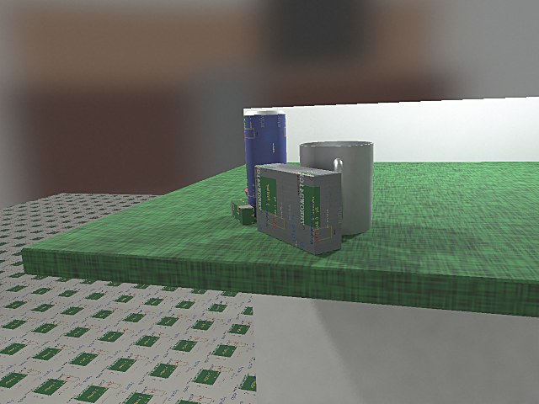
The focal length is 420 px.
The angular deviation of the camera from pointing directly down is 78 degrees.
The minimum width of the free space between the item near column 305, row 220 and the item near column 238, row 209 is 2.8 centimetres.
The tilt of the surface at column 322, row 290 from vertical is 0 degrees.
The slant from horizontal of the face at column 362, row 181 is 90 degrees.
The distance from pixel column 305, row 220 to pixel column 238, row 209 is 14.1 centimetres.
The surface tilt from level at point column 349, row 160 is 90 degrees.
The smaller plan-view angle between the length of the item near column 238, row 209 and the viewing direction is 19 degrees.
